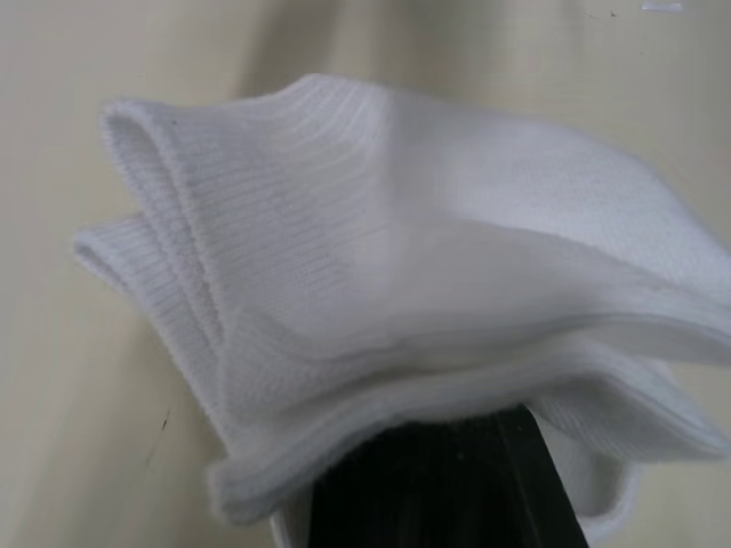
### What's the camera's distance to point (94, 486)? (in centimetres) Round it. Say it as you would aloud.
ten centimetres

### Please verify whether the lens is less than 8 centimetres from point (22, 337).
no

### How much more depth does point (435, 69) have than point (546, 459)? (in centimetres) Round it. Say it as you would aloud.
ten centimetres

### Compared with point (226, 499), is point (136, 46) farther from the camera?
yes

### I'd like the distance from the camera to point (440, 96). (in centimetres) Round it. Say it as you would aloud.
fifteen centimetres

